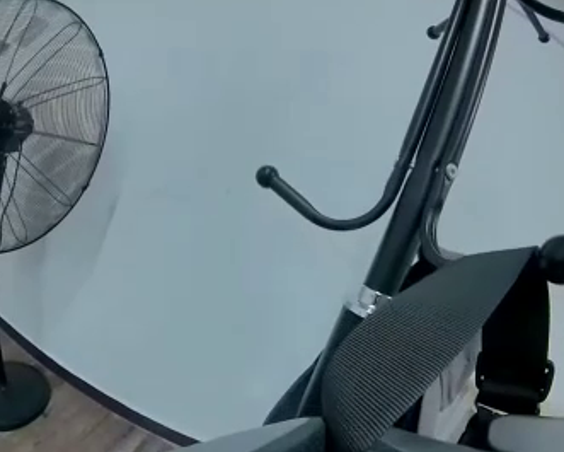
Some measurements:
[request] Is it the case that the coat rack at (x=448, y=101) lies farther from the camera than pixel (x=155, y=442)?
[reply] Nope
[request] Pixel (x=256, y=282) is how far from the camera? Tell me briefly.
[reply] Pixel (x=256, y=282) has a depth from the camera of 0.801 metres.
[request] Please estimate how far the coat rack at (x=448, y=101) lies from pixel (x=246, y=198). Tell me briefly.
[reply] The direct distance between the coat rack at (x=448, y=101) and pixel (x=246, y=198) works out to 0.671 metres.
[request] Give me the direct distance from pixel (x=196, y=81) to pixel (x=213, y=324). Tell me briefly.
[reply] The distance separating pixel (x=196, y=81) and pixel (x=213, y=324) is roughly 0.829 metres.
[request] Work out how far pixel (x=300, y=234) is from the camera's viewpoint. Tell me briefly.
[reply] The distance from the camera to pixel (x=300, y=234) is 0.784 metres.
